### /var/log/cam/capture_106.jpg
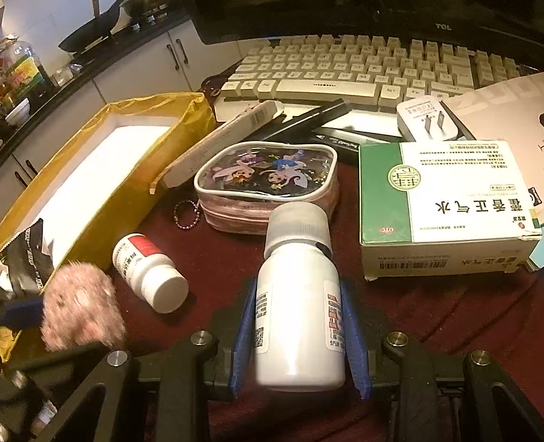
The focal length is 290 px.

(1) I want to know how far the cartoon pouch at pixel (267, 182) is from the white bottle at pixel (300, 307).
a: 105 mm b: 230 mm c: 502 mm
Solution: a
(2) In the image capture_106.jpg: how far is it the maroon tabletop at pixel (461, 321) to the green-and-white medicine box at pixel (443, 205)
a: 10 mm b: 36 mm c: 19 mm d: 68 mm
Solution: d
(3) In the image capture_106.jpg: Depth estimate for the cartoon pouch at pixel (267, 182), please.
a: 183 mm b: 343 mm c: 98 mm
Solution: a
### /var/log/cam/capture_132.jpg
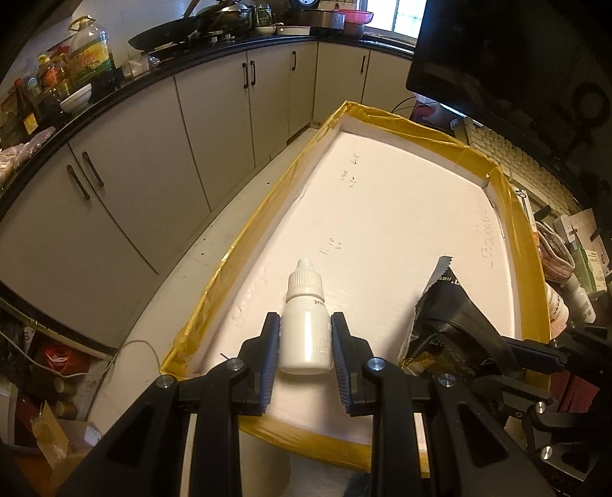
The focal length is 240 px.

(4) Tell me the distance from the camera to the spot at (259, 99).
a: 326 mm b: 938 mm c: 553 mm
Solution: b
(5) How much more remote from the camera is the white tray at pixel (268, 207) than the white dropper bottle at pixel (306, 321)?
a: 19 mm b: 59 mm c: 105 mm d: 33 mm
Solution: d
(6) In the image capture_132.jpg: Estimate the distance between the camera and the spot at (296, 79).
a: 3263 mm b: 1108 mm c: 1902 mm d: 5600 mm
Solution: b
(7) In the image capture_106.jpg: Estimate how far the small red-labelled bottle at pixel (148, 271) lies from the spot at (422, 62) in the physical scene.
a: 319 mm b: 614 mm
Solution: a
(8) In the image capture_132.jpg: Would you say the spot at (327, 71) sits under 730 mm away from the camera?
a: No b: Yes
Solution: a
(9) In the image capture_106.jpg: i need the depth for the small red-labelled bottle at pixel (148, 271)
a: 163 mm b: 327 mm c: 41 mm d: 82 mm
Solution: a
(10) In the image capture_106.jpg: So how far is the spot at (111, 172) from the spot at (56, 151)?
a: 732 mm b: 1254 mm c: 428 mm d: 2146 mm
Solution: a
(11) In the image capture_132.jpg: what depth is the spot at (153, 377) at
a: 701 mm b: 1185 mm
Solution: a
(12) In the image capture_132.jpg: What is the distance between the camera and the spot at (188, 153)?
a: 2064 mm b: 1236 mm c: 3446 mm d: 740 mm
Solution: d
